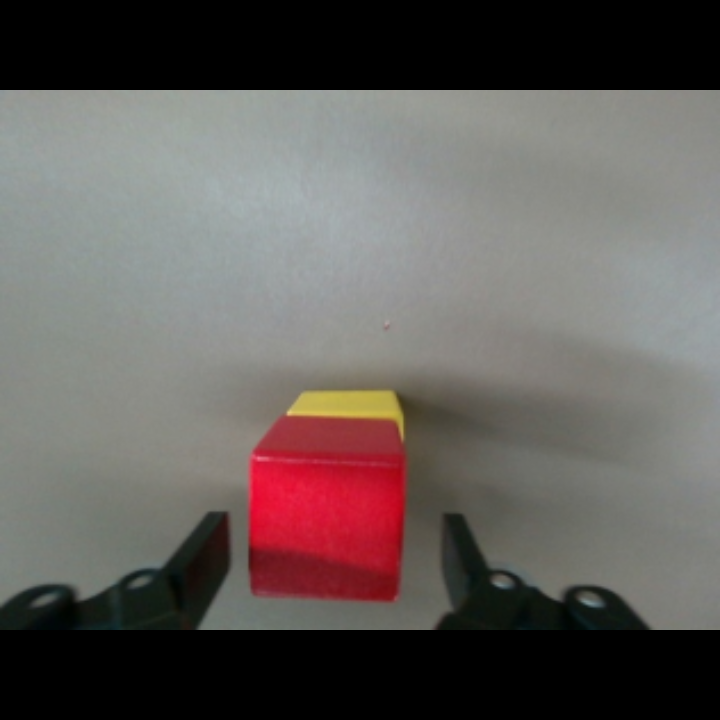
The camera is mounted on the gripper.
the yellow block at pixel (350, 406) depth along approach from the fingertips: 3.4 cm.
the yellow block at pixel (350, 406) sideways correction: Right: 0.4 cm.
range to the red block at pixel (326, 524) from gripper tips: 3.8 cm.
